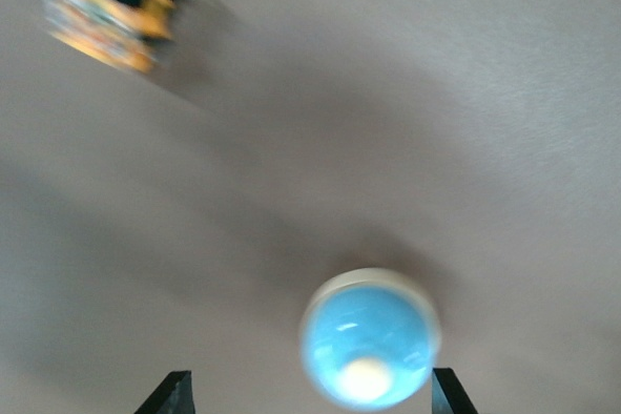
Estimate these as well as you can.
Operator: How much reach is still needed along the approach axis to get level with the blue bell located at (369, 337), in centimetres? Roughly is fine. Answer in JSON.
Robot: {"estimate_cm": 1}
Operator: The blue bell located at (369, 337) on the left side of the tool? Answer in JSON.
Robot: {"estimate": false}
